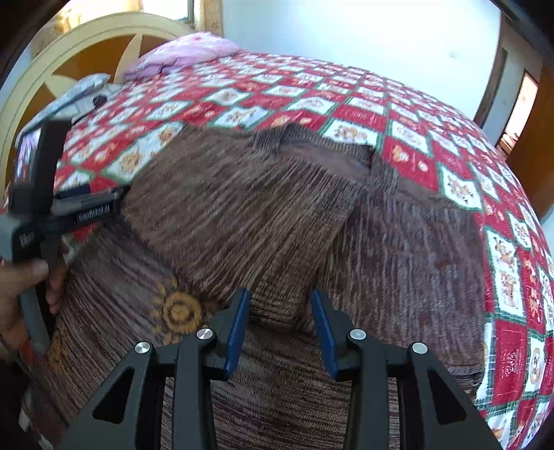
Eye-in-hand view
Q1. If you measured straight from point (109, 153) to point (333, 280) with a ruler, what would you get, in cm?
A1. 37.8

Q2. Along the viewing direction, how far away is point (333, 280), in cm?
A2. 13.6

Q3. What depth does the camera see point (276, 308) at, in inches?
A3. 4.8

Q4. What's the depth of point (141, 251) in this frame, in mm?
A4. 150

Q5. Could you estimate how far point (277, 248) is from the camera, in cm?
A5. 14.4

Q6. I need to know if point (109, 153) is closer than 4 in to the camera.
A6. no

